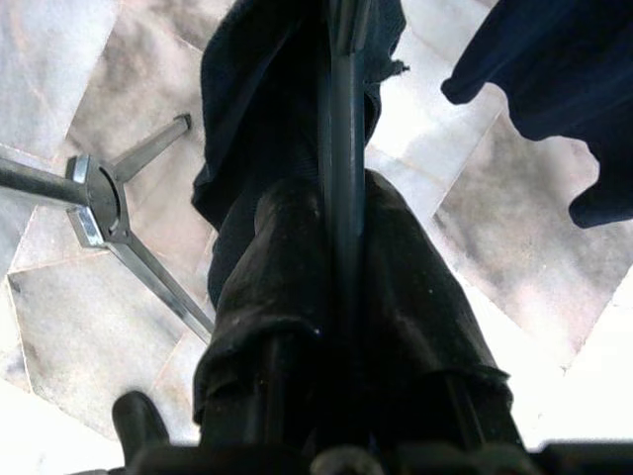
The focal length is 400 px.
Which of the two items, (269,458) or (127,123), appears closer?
(269,458)

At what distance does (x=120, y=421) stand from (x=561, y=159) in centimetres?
84.4

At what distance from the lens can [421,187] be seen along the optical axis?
66.9 cm

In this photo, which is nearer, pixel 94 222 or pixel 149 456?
pixel 149 456

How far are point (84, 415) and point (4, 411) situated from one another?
0.449 ft

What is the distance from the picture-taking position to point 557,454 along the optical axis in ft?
0.20

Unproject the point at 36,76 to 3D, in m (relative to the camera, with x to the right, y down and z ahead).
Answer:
(-0.501, -0.279, 0.712)

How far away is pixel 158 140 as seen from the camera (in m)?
0.54

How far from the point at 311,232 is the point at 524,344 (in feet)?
2.30

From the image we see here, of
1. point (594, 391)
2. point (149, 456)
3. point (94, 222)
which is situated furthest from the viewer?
point (594, 391)

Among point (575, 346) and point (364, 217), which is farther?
point (575, 346)

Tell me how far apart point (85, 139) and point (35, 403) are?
45.5 centimetres

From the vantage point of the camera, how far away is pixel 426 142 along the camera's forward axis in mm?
674

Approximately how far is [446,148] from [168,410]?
63.4 centimetres

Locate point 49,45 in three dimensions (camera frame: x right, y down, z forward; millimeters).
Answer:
(-479, -337, 715)

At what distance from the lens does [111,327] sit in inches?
26.30

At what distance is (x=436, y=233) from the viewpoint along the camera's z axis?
663 mm

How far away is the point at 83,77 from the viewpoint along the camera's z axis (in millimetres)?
706

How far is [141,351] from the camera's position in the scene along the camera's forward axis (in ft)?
2.17

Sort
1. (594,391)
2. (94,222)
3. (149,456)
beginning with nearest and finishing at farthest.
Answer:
(149,456), (94,222), (594,391)

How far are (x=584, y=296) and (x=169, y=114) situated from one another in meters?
0.76

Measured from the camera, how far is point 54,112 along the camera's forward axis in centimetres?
70.4

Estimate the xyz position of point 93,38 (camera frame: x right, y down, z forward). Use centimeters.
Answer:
(-39.9, -34.8, 71.1)
